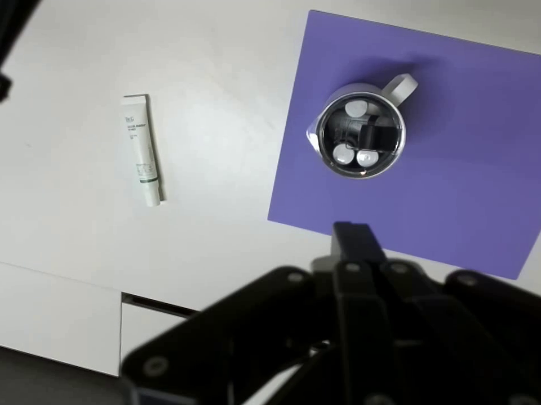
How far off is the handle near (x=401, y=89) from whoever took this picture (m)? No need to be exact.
approximately 0.39 meters
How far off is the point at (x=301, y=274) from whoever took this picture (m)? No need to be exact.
approximately 0.12 meters
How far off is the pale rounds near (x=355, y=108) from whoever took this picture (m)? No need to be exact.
approximately 0.39 meters
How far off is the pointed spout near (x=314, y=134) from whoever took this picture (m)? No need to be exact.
approximately 0.40 meters
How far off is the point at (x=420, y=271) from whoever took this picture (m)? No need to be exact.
approximately 0.13 meters
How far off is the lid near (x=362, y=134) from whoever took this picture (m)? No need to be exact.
approximately 0.40 meters
